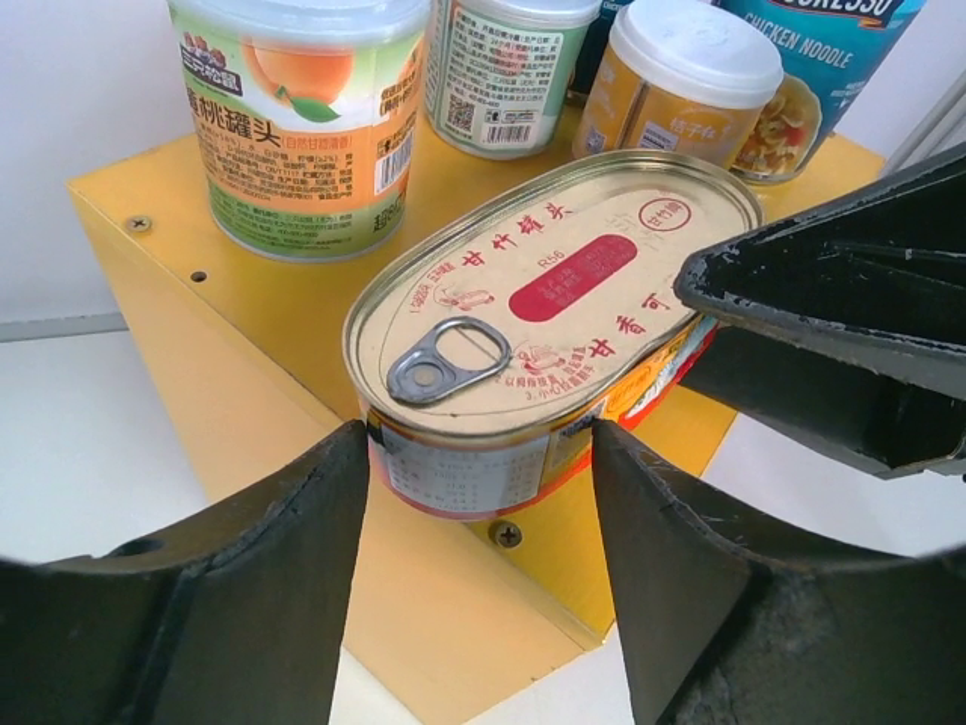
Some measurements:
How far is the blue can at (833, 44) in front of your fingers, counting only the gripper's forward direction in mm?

about 180mm

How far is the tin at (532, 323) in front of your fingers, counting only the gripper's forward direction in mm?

about 23mm

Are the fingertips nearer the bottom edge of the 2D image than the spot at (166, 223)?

yes

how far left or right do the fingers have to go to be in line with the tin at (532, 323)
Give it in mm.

14mm right

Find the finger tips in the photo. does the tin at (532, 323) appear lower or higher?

higher

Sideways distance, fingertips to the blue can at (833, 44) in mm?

150mm right

